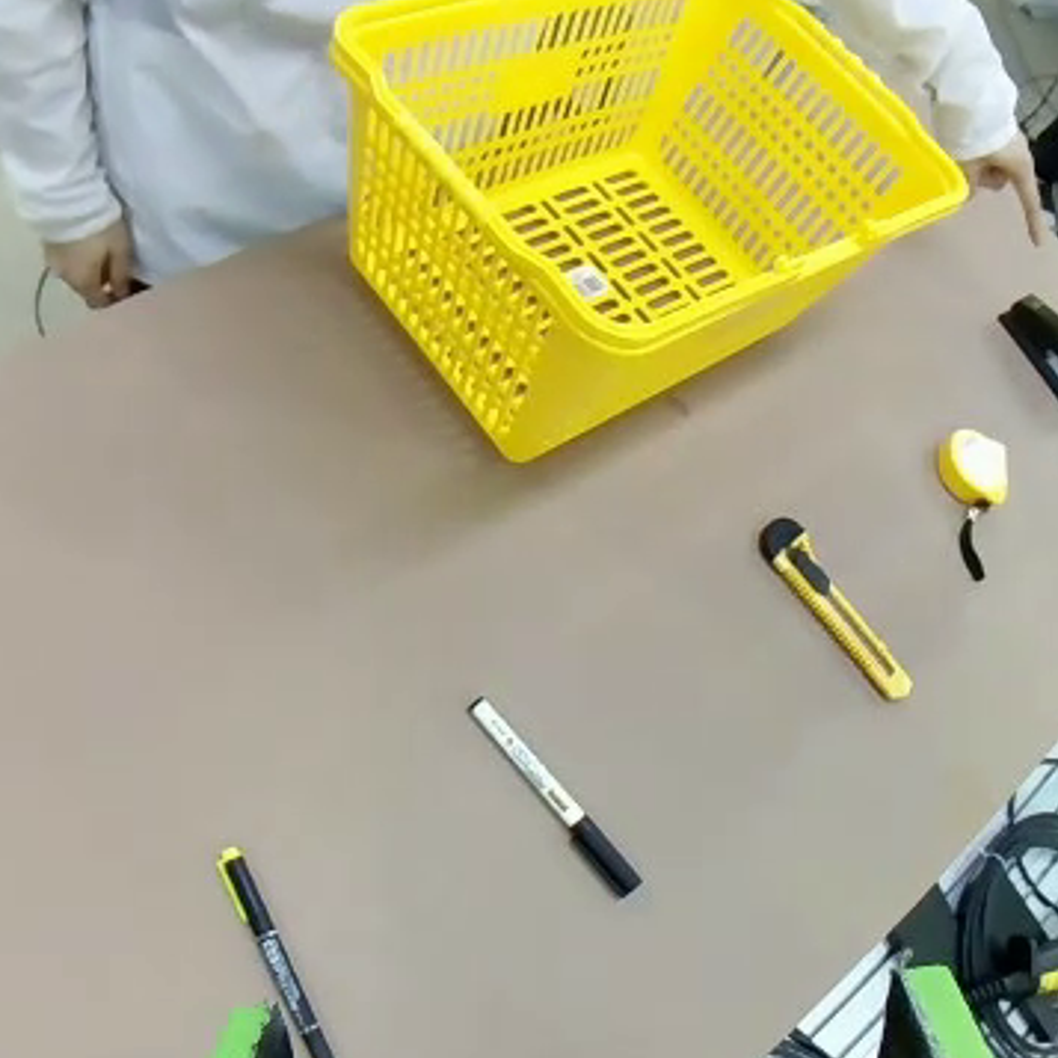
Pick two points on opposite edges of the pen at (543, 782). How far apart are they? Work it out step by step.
Physical span ≈ 13.5 cm
Opposite edges: (479, 701), (631, 891)
Span in the image = √((631 - 479)² + (891 - 701)²) = 243 px
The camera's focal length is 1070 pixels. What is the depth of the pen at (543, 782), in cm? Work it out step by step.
Distance from the camera = focal length × physical span / span in the image = 1070 × 13.5 / 243 = 59.4 cm
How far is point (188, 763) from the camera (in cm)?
54.3
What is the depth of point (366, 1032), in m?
0.527
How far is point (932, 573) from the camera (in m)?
0.736
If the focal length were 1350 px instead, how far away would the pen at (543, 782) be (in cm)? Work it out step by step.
Distance from the camera = focal length × physical span / span in the image = 1350 × 13.5 / 243 = 75.0 cm
